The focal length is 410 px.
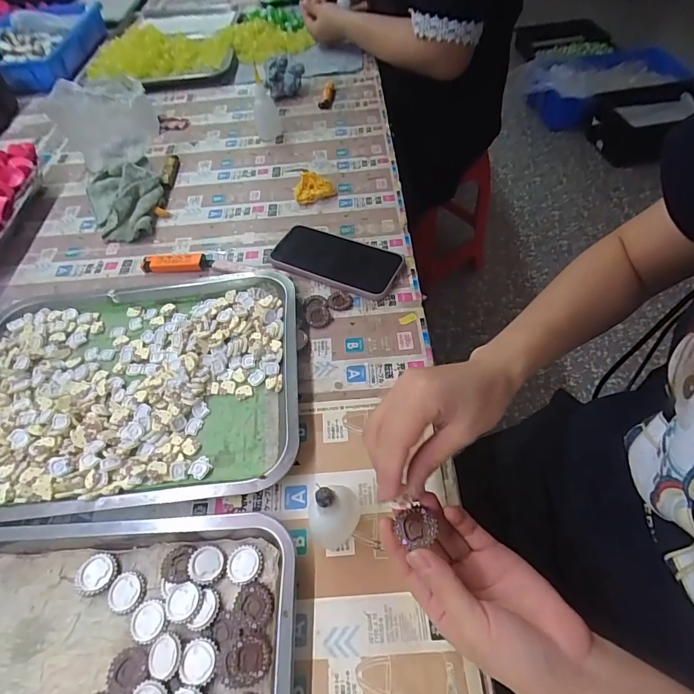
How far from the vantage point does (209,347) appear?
440mm

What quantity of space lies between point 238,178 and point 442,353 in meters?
0.860

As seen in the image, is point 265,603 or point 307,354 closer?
point 265,603

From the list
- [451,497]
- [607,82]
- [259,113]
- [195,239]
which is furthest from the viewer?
[607,82]

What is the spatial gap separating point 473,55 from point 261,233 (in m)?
0.555

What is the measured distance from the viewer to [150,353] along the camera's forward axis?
17.80 inches

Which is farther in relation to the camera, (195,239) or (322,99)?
(322,99)

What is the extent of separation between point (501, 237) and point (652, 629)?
1395 mm

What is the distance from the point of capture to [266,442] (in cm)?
38.2

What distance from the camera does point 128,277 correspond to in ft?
1.758

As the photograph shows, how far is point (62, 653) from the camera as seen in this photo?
30.4 cm

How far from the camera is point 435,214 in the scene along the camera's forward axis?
1.377 meters

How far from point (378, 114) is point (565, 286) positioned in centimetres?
54.2

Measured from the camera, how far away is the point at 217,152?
709 mm

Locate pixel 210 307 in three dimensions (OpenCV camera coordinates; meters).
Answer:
(-0.159, -0.046, 0.477)

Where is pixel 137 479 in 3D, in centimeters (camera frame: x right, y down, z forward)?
(-18.4, 11.6, 35.7)

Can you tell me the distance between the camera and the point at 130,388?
16.68 inches

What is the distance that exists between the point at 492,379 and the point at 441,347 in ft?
3.472

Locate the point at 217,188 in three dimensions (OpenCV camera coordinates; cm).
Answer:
(-20.5, -25.1, 64.4)

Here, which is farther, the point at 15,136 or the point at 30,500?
the point at 15,136

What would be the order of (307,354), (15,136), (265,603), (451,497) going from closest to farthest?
(265,603) → (451,497) → (307,354) → (15,136)

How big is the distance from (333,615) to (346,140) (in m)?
0.674

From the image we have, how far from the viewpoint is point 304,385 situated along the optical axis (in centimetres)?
42.1
